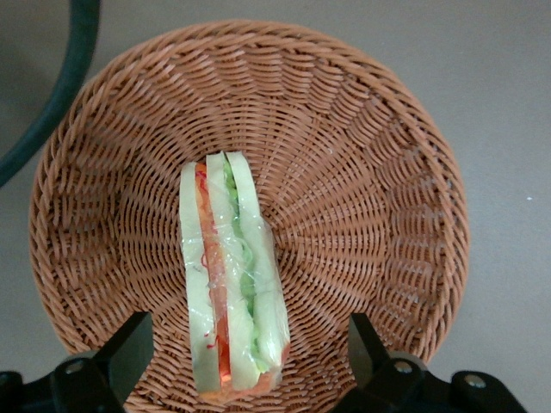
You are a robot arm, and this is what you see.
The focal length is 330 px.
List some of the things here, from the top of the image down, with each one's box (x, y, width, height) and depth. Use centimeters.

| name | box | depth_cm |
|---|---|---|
| brown wicker basket | [30, 21, 438, 391] | 24.9 |
| wrapped sandwich | [179, 152, 111, 252] | 16.2 |

